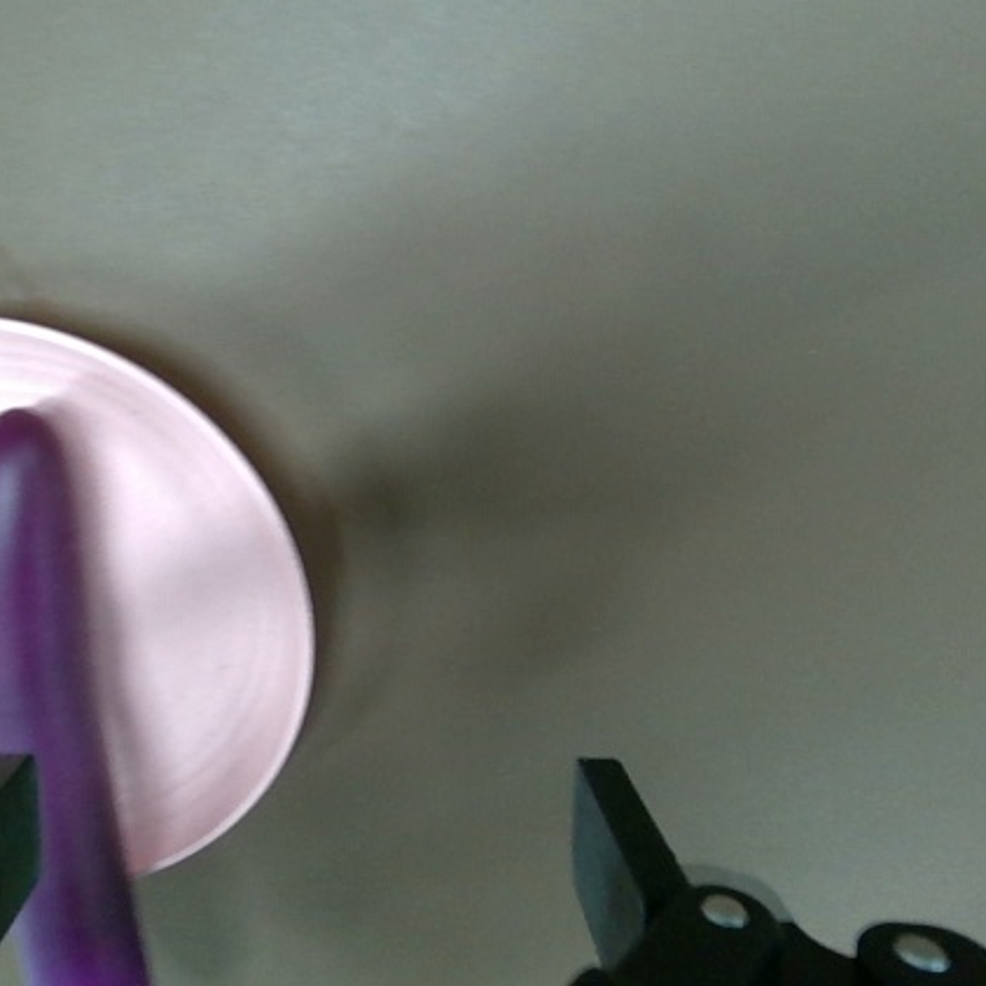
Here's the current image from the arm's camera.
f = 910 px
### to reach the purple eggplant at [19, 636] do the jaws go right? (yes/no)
no

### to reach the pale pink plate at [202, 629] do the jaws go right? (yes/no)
no

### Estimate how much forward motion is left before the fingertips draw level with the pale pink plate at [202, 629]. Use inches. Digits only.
5.0

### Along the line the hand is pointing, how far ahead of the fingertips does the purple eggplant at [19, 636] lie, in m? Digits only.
0.102

